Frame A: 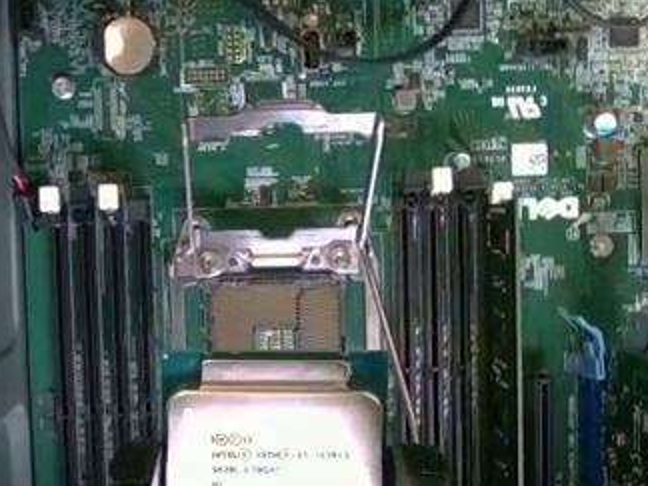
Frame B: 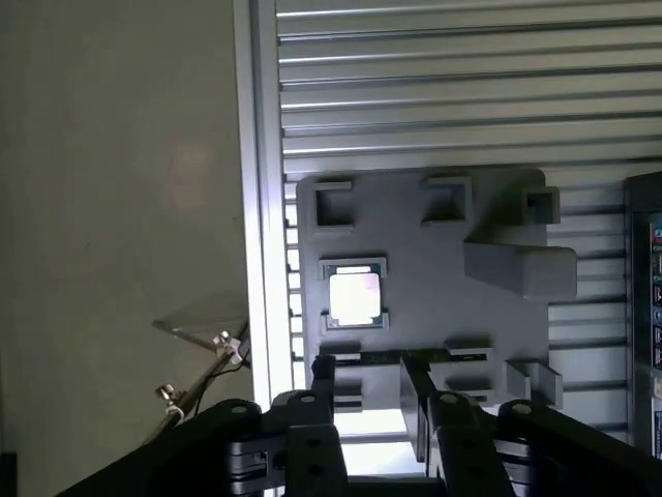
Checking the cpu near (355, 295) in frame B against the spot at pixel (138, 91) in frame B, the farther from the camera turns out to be the spot at pixel (138, 91) in frame B.
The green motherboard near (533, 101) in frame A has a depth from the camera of 299 mm.
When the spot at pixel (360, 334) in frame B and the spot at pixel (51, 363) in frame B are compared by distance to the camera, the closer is the spot at pixel (360, 334) in frame B.
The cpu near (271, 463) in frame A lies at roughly 141 mm from the camera.
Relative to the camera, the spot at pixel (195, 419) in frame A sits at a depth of 140 mm.
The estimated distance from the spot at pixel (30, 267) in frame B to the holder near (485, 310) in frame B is 1388 mm.
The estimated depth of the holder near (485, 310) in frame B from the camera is 352 mm.
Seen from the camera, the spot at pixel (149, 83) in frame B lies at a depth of 1217 mm.
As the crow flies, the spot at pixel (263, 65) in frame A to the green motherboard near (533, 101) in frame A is 99 mm.
